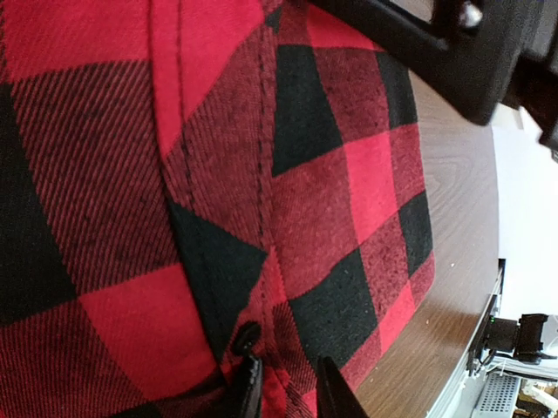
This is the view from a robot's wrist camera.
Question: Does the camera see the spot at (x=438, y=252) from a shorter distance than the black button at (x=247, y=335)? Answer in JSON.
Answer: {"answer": false}

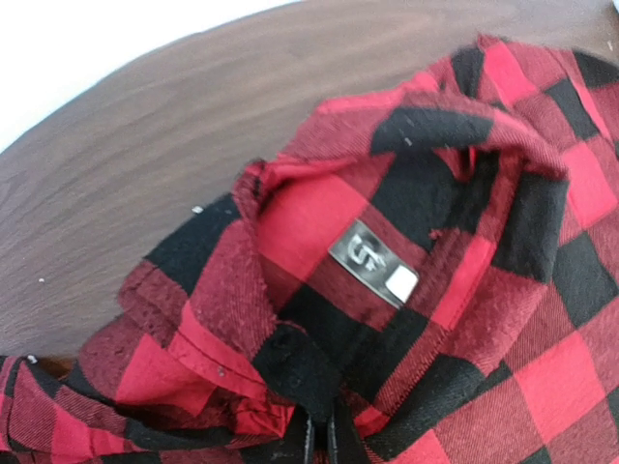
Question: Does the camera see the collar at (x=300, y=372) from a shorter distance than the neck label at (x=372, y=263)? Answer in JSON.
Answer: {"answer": true}

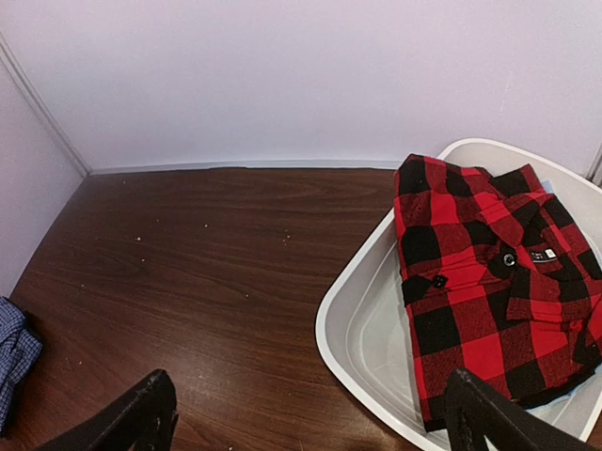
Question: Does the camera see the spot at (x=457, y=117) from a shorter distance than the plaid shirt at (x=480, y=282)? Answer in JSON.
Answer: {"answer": false}

